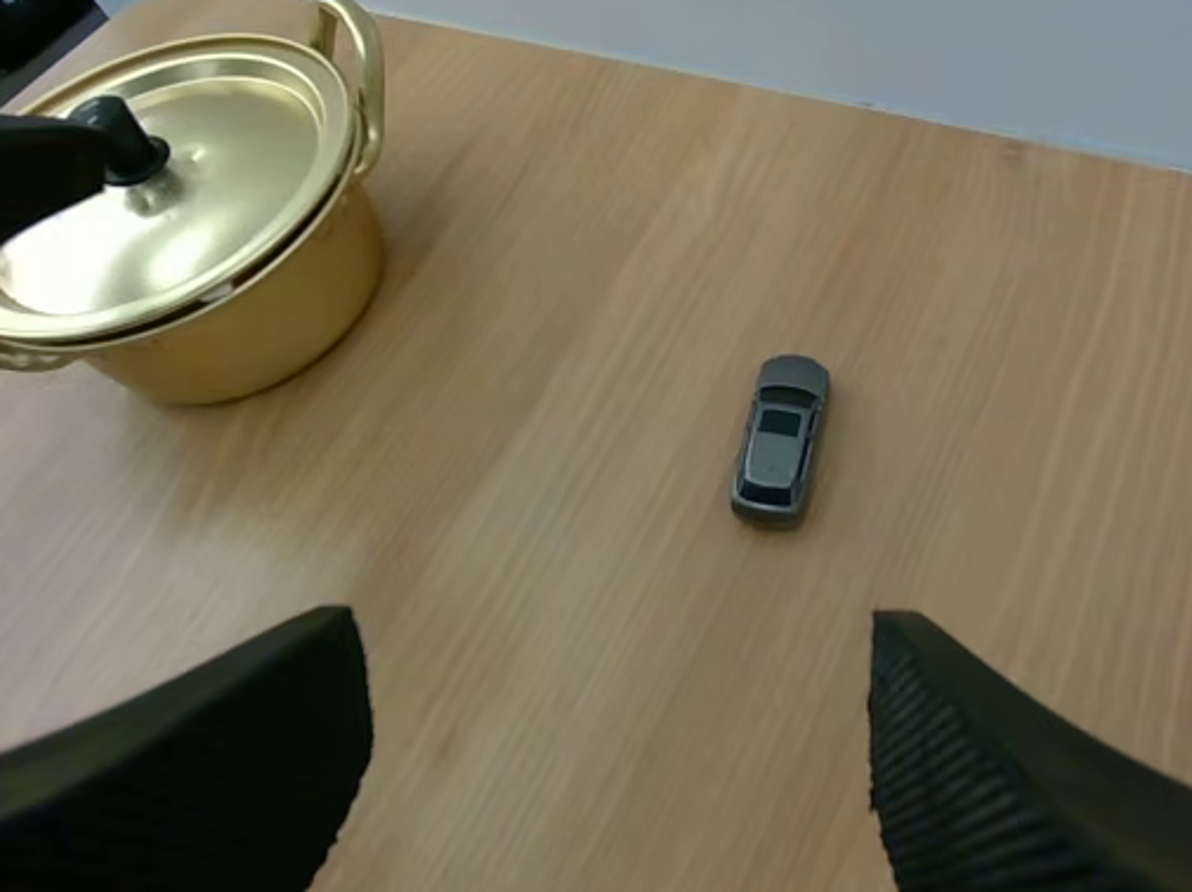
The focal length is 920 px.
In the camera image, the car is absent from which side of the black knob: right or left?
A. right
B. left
B
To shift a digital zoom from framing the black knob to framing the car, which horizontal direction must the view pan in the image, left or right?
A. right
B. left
A
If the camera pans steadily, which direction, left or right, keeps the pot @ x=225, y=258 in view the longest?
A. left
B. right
A
